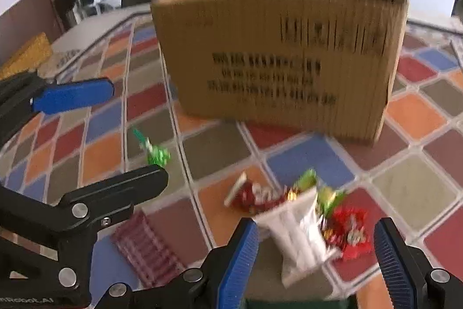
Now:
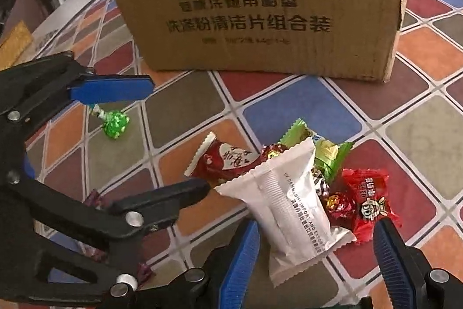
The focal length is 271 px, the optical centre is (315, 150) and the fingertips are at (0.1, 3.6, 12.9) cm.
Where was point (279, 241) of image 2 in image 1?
[292, 255]
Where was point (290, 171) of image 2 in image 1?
[305, 207]
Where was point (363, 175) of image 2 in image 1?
[348, 212]
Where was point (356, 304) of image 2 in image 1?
[345, 299]
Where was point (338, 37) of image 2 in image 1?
[341, 109]
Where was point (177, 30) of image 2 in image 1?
[215, 88]
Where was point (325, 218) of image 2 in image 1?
[323, 241]
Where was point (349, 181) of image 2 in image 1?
[338, 216]
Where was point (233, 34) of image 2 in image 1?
[262, 98]
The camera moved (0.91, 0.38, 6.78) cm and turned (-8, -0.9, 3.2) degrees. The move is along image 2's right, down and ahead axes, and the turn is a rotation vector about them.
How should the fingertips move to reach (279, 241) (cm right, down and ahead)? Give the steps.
Match in image 1: (292, 255)
Lens distortion: too large to triangulate
Depth ≈ 12.4 cm
Right of the camera = (x - centre x) · depth / focal length = (279 - 315) · 12.4 / 271 = -1.6 cm
Down from the camera = (y - centre y) · depth / focal length = (241 - 150) · 12.4 / 271 = 4.2 cm
From the fingertips = (right, down, depth) - fingertips = (-1.6, 4.2, 12.4) - (0.1, 3.6, 12.9) = (-1.7, 0.6, -0.5) cm
Between the fingers? yes
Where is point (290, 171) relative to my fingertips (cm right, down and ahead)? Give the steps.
Match in image 1: (305, 207)
Lens distortion: small
Without the rotation = (305, 207) rotated by (8, 0.9, -3.2) degrees = (312, 169)
Shift in x = 312 - 290 = 22 px
Pixels from centre = 312 - 315 = -3 px
Depth = (focal length · move right - pixels from centre · move ahead) / shift = (271 · 0.91 - (-3) · 6.78) / 22 = (246.61 - (-20.34)) / 22 = 266.95 / 22 = 12.1 cm
Right of the camera = (x - centre x) · depth / focal length = (290 - 315) · 12.1 / 271 = -1.1 cm
Down from the camera = (y - centre y) · depth / focal length = (171 - 150) · 12.1 / 271 = 0.9 cm
From the fingertips = (right, down, depth) - fingertips = (-1.1, 0.9, 12.1) - (0.1, 3.6, 12.9) = (-1.2, -2.7, -0.8) cm
Between the fingers? no
